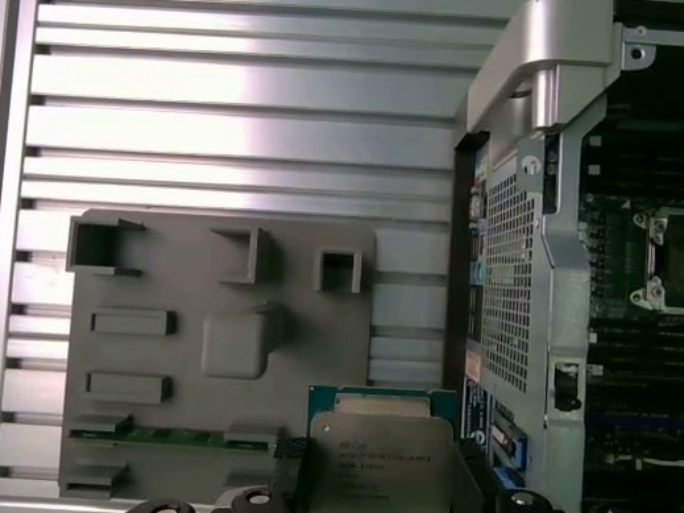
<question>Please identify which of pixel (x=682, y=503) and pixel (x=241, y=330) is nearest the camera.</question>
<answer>pixel (x=241, y=330)</answer>
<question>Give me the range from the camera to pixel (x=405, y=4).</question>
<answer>approx. 39.8 cm</answer>
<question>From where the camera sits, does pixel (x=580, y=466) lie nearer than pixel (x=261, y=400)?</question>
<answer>yes</answer>
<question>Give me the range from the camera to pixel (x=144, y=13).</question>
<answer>approx. 40.1 cm</answer>
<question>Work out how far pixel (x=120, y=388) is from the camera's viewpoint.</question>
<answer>approx. 37.0 cm</answer>
